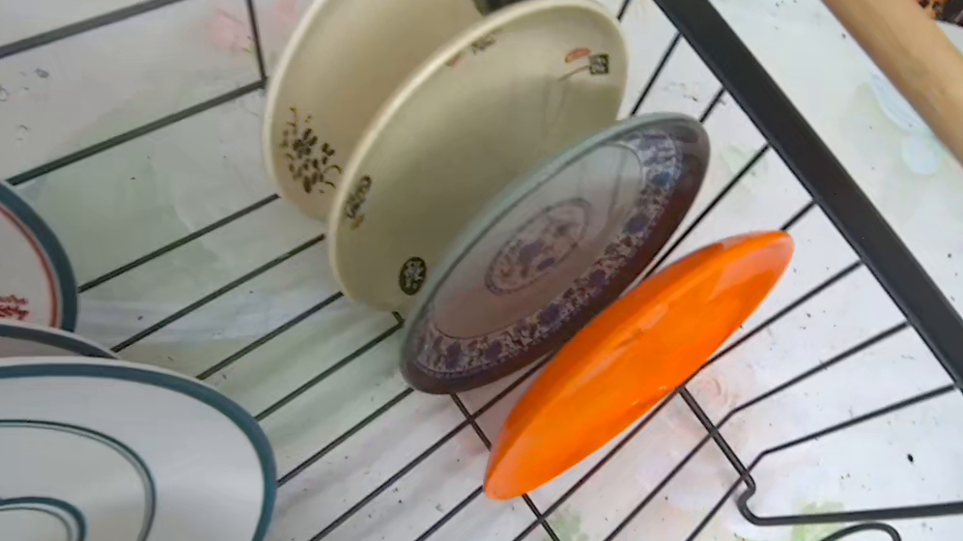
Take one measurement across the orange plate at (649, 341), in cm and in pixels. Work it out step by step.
Physical size ≈ 13.2 cm
Opposite edges: (485, 474), (784, 233)
Size in pixels = √((784 − 485)² + (474 − 233)²) = 384 px
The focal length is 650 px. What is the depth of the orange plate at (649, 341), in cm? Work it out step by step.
Depth = focal length × physical size / size in pixels = 650 × 13.2 / 384 = 22.3 cm
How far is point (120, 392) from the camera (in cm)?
16.2
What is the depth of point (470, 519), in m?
0.302
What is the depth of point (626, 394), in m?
0.259
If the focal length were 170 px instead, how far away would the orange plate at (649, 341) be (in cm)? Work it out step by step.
Depth = focal length × physical size / size in pixels = 170 × 13.2 / 384 = 5.8 cm
